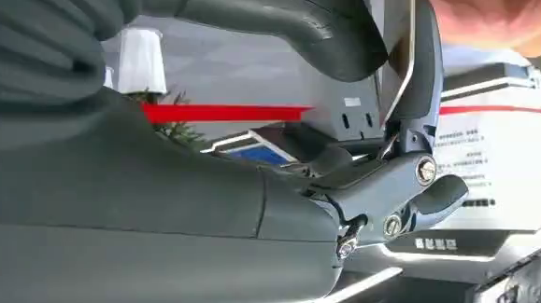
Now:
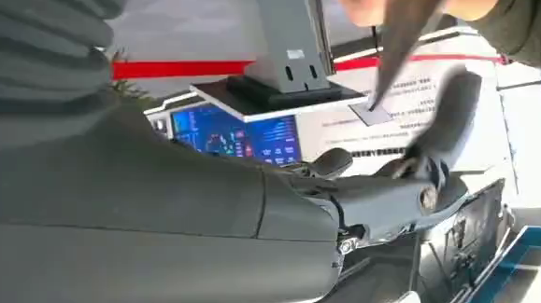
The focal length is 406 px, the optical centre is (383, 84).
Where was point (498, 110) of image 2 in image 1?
out of view
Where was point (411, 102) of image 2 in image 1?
[458, 153]
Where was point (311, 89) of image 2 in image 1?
[367, 138]
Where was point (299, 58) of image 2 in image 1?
[355, 106]
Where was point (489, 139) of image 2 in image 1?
out of view
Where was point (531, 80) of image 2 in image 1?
out of view
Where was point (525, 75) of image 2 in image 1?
out of view
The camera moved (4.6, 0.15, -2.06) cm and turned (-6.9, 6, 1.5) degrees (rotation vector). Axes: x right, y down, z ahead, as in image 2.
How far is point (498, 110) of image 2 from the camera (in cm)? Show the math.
Match in image 1: out of view, so can't triangulate
Depth: about 577.6 cm
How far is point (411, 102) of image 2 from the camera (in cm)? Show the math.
Match in image 1: (458, 153)
Lens distortion: small
Without the rotation = (458, 153) rotated by (6.9, -6, -1.5) degrees = (415, 101)
Parallax in x = 415 - 411 = 4 px, too small to triangulate
Depth: about 574.6 cm
